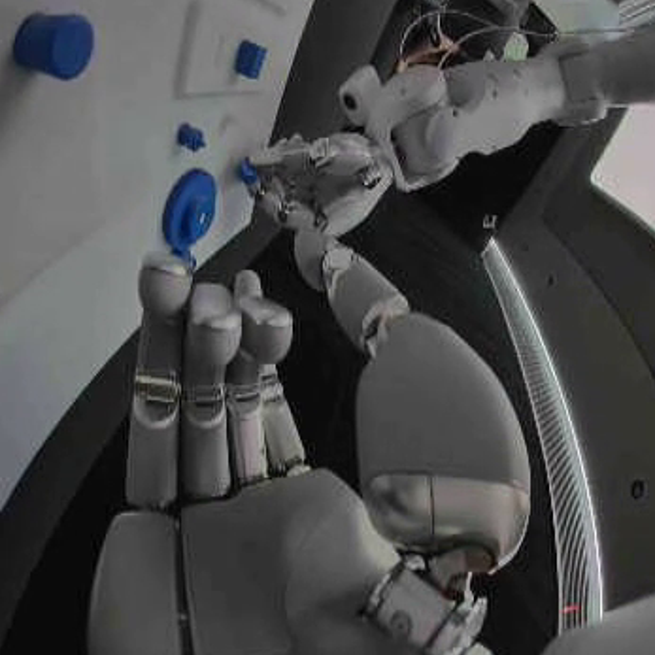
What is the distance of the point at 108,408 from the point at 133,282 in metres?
0.127

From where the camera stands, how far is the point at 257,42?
162 millimetres

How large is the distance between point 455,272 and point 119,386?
85.22 inches

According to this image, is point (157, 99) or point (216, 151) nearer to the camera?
point (157, 99)

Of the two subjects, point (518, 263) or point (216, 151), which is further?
point (518, 263)

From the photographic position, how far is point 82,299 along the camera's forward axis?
0.121 meters

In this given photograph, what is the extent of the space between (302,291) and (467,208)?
2327 mm

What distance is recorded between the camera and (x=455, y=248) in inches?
88.45

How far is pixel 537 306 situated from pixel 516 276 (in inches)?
15.84

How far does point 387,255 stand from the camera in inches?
58.87

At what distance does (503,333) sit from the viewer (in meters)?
1.840

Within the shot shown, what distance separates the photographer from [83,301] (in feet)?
0.406

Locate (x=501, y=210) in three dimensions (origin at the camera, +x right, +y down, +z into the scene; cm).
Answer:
(185.7, -98.4, 226.3)

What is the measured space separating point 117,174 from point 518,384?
213.6cm

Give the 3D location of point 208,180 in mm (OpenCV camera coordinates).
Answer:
(-102, -103, 192)

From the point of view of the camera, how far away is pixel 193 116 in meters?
0.149

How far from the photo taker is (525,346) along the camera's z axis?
1.749 metres

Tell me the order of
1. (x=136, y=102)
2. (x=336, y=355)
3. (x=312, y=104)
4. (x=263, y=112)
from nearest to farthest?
(x=136, y=102) → (x=263, y=112) → (x=312, y=104) → (x=336, y=355)

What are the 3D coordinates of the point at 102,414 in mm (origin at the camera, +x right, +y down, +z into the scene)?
(-232, 73, 196)

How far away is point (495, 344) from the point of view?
1.658 metres

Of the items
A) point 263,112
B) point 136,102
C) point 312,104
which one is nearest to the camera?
point 136,102

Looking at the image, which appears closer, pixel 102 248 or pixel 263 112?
pixel 102 248

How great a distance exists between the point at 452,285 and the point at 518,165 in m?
1.401
